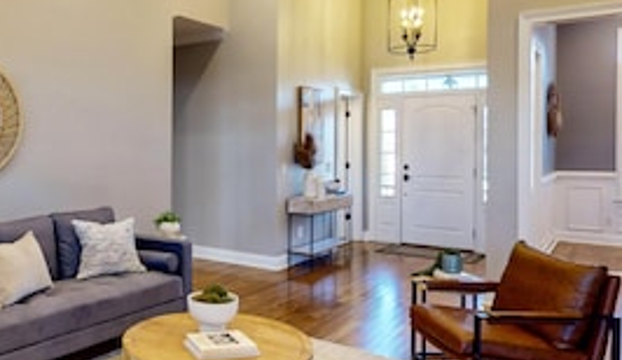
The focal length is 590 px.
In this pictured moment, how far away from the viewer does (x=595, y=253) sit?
831cm

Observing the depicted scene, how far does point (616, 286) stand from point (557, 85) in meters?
6.49

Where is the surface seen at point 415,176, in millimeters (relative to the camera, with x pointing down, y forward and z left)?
(-70, 8527, -1281)

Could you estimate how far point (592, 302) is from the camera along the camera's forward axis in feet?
10.7

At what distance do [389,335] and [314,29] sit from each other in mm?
4072

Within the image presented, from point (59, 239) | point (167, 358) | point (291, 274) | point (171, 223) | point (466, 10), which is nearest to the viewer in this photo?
point (167, 358)

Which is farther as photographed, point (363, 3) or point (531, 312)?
point (363, 3)

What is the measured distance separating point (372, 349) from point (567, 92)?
20.4 feet

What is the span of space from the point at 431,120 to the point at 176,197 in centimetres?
355

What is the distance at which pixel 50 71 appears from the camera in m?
4.43

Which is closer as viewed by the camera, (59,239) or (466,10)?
(59,239)

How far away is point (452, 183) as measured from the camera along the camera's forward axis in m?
8.31

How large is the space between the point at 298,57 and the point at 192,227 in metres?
2.39

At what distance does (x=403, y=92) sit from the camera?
8569mm

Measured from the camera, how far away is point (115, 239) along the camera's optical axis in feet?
13.2

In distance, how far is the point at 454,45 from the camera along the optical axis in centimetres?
824

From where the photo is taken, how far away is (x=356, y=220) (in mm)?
8756

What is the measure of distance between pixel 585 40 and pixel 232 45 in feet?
16.6

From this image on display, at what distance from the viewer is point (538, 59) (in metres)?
6.19

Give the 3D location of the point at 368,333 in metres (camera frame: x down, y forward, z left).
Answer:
(1.12, 4.64, -0.36)

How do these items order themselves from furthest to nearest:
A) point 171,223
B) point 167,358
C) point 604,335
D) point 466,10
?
point 466,10, point 171,223, point 604,335, point 167,358

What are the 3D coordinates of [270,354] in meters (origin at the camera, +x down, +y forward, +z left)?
(0.80, 2.82, 0.22)

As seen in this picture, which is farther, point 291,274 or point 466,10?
point 466,10
